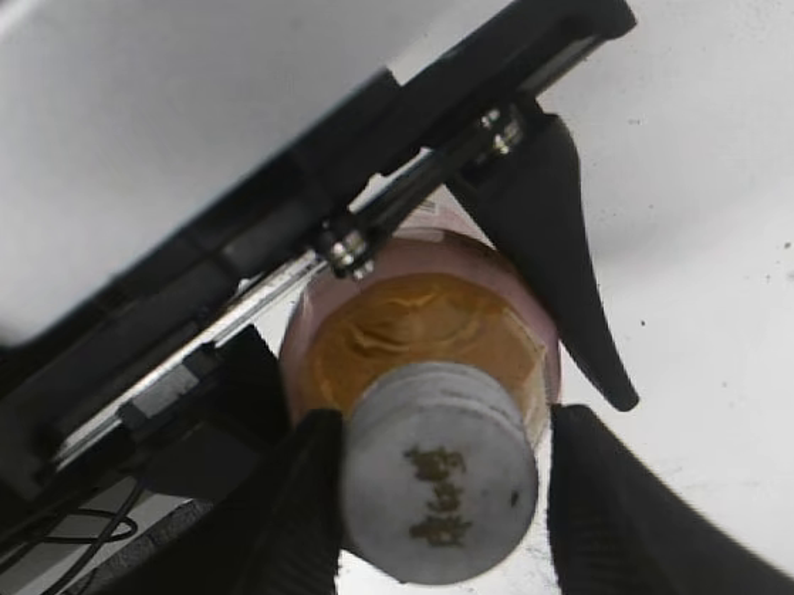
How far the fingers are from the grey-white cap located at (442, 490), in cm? 2.3
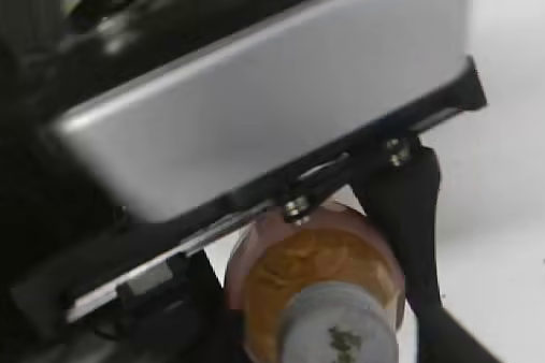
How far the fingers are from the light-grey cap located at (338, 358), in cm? 0.3
